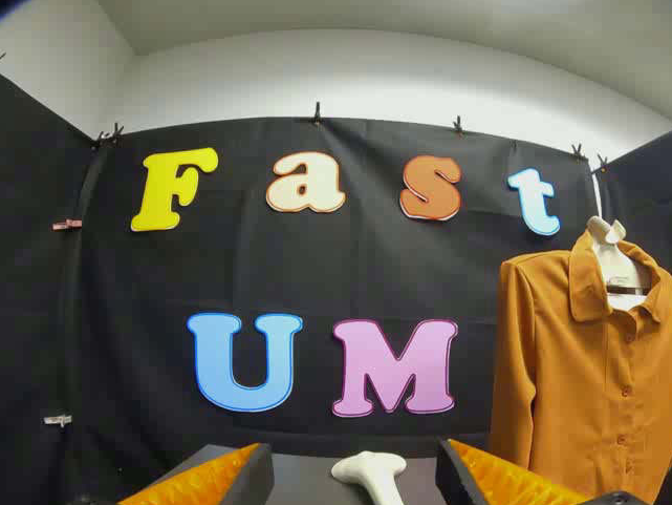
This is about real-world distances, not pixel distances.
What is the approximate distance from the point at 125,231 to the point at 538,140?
5.270 feet

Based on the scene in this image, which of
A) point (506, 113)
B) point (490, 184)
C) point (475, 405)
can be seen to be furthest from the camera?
point (506, 113)

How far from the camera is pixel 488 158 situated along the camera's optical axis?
112.2 centimetres

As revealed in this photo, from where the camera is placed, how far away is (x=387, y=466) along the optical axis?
1.304 ft

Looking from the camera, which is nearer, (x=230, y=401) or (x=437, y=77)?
(x=230, y=401)

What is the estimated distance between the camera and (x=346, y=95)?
1214 mm

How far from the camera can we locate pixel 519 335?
419 millimetres

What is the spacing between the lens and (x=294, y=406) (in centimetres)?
85.0

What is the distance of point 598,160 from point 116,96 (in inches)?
89.30

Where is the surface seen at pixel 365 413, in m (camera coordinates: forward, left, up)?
(0.844, -0.077, -0.503)

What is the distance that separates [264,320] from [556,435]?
777 millimetres

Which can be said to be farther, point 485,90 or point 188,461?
point 485,90

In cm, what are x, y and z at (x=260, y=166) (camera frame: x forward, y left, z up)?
(105.8, 24.2, 32.2)

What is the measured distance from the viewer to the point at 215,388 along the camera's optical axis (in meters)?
0.861

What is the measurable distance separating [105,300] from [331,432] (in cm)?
84.2

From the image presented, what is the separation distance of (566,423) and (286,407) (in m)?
0.723

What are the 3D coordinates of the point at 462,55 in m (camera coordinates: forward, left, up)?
(1.361, -0.590, 1.170)

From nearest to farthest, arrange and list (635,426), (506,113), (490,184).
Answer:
(635,426) → (490,184) → (506,113)

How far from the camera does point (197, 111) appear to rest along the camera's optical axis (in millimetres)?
1170

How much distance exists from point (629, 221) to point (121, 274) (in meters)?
1.811

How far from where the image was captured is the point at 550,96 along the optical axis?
1.306 m

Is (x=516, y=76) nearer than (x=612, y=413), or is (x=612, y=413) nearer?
(x=612, y=413)

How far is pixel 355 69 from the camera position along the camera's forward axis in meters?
1.276
